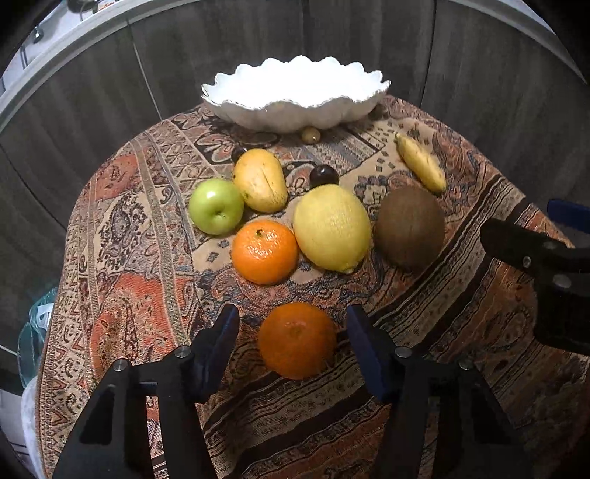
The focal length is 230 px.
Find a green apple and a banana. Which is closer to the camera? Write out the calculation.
Green apple: at (216, 203), depth ≈ 16.9 cm
Banana: at (419, 160), depth ≈ 20.5 cm
Compare the depths: 16.9 < 20.5
Answer: green apple
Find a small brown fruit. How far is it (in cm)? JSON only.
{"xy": [410, 220], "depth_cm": 14.1}
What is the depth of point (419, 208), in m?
0.142
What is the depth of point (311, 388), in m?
0.124
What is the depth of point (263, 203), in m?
0.192
